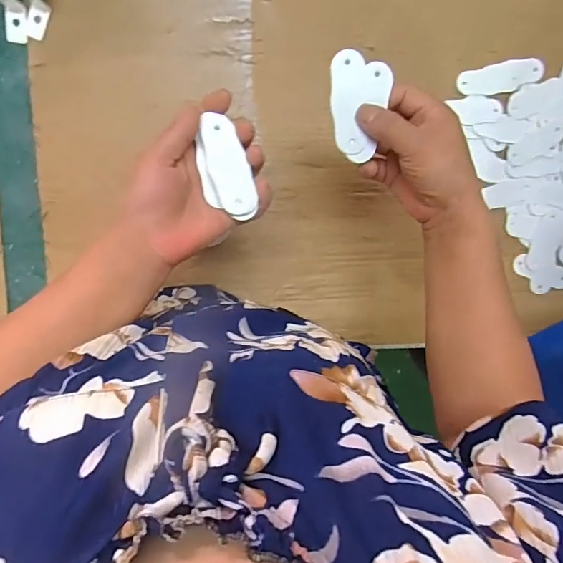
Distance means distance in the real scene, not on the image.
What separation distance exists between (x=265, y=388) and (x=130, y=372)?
0.257 ft

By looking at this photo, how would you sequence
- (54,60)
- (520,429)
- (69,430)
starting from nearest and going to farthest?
(69,430) → (520,429) → (54,60)

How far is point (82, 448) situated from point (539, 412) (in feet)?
0.82

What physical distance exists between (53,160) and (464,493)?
1.713ft

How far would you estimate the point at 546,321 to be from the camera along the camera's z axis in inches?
22.42

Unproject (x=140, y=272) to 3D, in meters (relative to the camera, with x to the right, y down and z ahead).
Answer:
(-0.104, -0.007, 0.330)

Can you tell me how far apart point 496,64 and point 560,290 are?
0.29 m

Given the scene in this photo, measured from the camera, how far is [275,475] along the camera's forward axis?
0.627ft

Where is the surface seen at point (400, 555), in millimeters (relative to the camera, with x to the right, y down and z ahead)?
(44, 101, 166)

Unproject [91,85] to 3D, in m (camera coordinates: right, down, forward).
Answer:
(-0.217, -0.223, 0.513)

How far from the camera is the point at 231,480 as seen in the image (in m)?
0.17

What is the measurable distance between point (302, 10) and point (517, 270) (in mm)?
404

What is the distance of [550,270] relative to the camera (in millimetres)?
566

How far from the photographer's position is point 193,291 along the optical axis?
20.68 inches

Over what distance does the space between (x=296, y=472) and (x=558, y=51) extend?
57.8 cm

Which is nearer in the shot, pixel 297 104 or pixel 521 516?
pixel 521 516

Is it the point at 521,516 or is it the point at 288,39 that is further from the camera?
the point at 288,39

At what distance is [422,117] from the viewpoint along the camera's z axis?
0.35m

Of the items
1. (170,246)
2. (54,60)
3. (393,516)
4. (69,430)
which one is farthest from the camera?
(54,60)

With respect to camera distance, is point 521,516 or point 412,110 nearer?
point 521,516

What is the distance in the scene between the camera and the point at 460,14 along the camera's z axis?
514 mm

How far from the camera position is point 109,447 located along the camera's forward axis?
0.20m

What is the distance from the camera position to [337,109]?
0.35 meters
